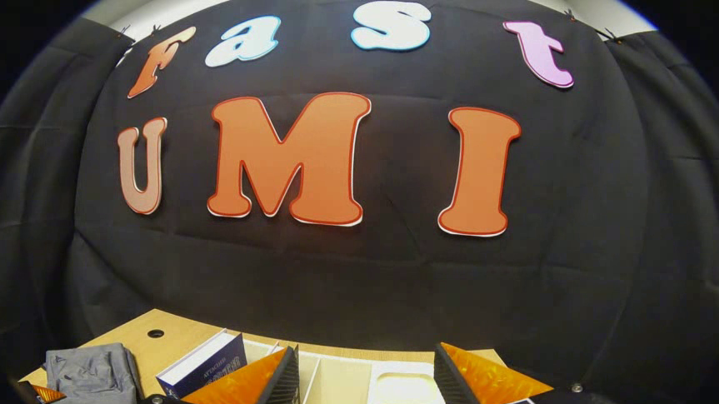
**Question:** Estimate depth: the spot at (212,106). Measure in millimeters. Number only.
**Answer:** 544

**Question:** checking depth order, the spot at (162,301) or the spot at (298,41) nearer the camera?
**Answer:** spot at (298,41)

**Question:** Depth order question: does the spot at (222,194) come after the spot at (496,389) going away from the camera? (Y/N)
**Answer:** Y

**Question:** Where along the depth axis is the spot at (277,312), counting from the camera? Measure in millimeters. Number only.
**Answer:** 608

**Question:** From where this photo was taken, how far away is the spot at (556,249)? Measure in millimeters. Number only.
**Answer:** 537

